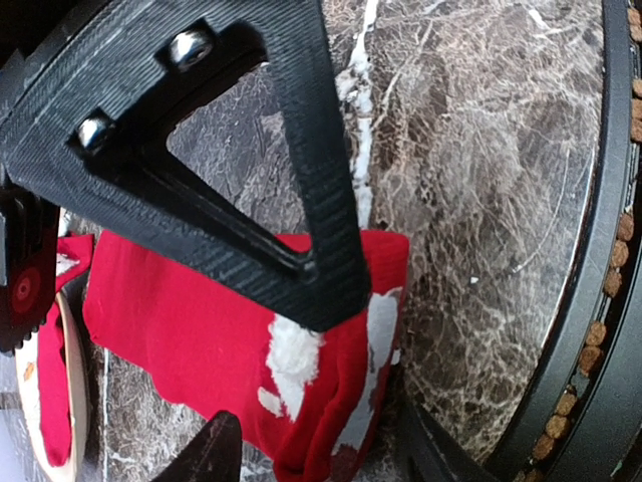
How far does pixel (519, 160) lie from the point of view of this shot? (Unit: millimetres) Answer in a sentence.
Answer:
Seen from the camera, pixel (519, 160) lies at a depth of 91 millimetres.
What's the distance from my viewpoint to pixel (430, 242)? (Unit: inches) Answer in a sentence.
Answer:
Pixel (430, 242) is at a depth of 4.0 inches.
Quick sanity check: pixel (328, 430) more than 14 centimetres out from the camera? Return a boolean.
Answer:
False
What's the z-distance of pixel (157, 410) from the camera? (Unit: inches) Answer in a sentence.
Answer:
Pixel (157, 410) has a depth from the camera of 6.2 inches.
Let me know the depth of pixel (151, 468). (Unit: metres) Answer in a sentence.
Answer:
The distance from the camera to pixel (151, 468) is 0.155 metres.
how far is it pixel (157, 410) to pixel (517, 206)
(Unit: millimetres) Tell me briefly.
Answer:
Straight-line distance, pixel (157, 410) to pixel (517, 206): 187 millimetres.
